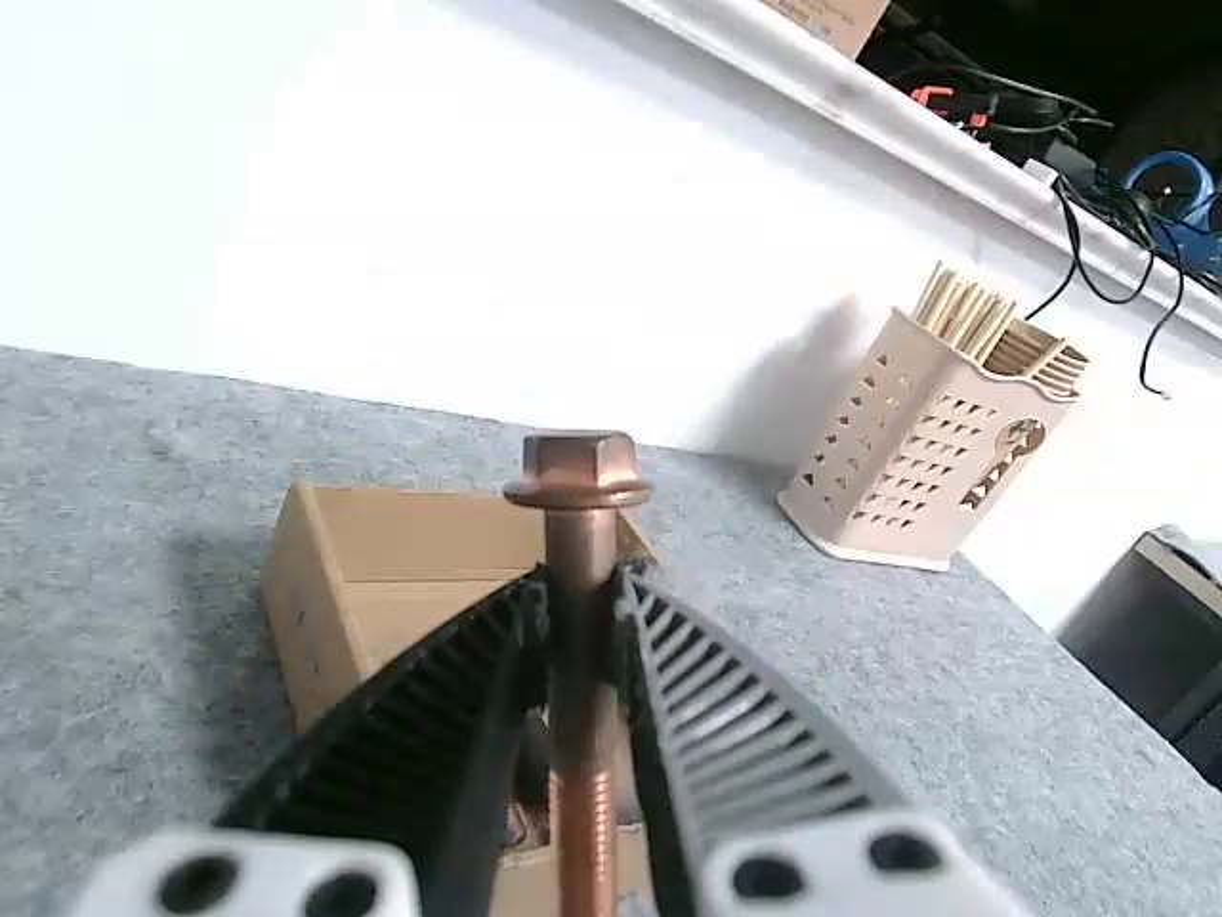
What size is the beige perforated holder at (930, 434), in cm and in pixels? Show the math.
Physical size ≈ 16.5 cm
Opposite edges: (858, 558), (978, 365)
Size in pixels = sqrt((978 - 858)^2 + (558 - 365)^2) = 227 px
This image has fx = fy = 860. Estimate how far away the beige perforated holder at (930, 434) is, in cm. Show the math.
Depth = focal length * physical size / size in pixels = 860 * 16.5 / 227 = 62.5 cm
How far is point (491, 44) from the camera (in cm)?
43.5
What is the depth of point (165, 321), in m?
0.439
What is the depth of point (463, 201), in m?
0.475
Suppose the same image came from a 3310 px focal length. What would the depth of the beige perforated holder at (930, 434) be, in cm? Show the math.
Depth = focal length * physical size / size in pixels = 3310 * 16.5 / 227 = 240.6 cm
